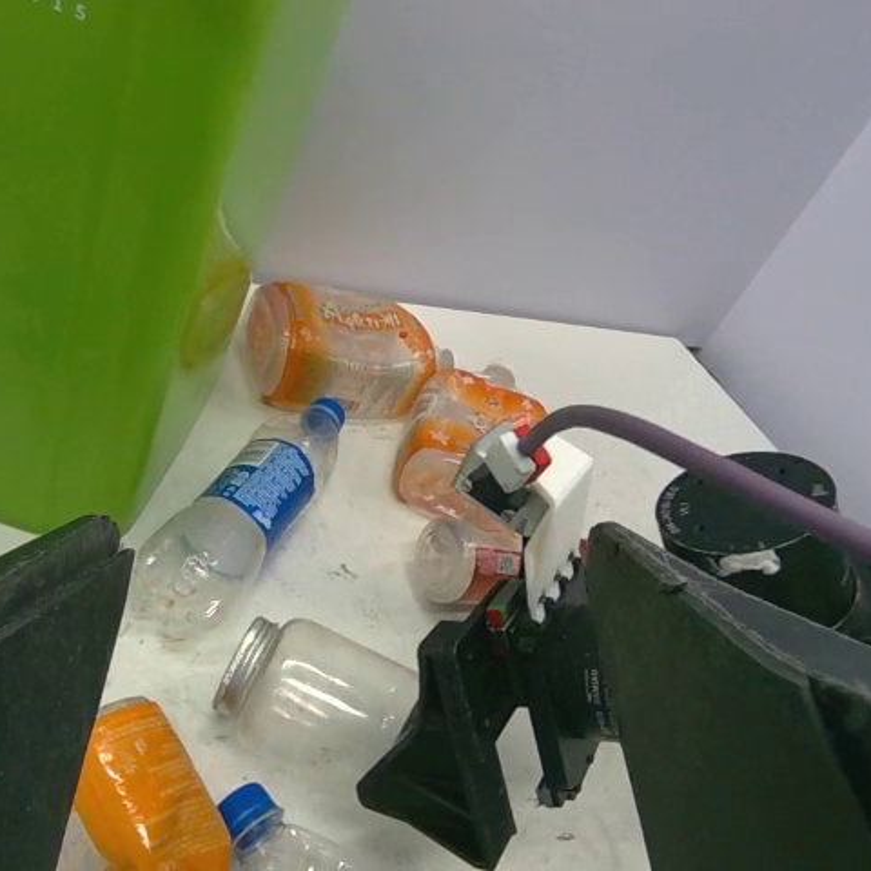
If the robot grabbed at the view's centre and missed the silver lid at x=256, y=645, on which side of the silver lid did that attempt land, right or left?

Right.

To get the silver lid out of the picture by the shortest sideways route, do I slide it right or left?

Left.

